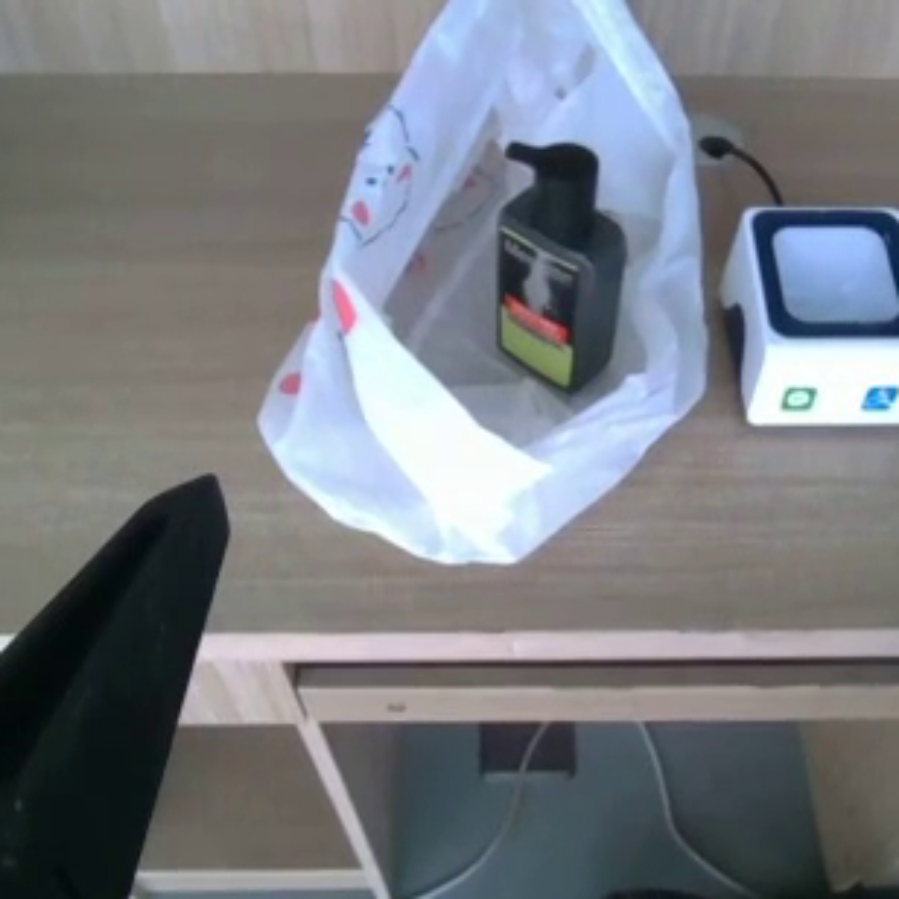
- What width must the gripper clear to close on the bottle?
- 6.1 cm
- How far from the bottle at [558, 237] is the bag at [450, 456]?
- 12.2 cm
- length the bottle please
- 12.4 cm
